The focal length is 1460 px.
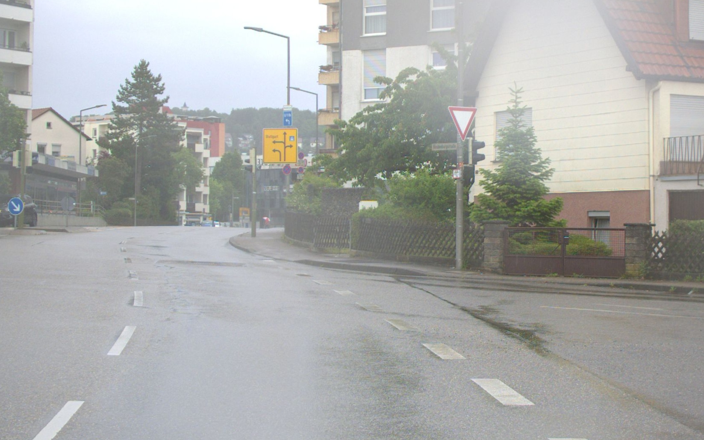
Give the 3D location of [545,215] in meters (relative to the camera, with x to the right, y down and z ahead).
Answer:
(4.21, -0.09, 31.77)

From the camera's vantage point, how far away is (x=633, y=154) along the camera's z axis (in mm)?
33340

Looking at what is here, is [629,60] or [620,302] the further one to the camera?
[629,60]

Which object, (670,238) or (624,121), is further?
(624,121)

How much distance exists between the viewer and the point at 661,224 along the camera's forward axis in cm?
2849

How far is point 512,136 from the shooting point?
37.9m

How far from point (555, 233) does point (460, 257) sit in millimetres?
2162

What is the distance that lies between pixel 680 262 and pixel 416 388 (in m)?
17.5

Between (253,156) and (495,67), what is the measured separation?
2524cm

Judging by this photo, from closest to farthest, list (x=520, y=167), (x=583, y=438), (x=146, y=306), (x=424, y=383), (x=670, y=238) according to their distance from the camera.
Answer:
1. (x=583, y=438)
2. (x=424, y=383)
3. (x=146, y=306)
4. (x=670, y=238)
5. (x=520, y=167)

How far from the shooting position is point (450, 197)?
3622 centimetres

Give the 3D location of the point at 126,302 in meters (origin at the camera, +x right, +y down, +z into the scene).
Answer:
(-3.07, 1.12, 20.02)

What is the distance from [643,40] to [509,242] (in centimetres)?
571

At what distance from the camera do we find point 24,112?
75.5m

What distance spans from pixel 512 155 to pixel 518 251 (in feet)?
24.0

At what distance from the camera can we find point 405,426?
9.93m

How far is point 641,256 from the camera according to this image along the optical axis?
94.4 ft

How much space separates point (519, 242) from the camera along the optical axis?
31078mm

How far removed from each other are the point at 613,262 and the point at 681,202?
3779 mm

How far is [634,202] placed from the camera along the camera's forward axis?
3335cm

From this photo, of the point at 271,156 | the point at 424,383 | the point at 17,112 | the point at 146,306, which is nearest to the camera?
the point at 424,383

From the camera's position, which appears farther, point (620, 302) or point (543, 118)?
point (543, 118)

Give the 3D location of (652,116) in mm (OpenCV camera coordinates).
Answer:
(6736, -2308, 32775)
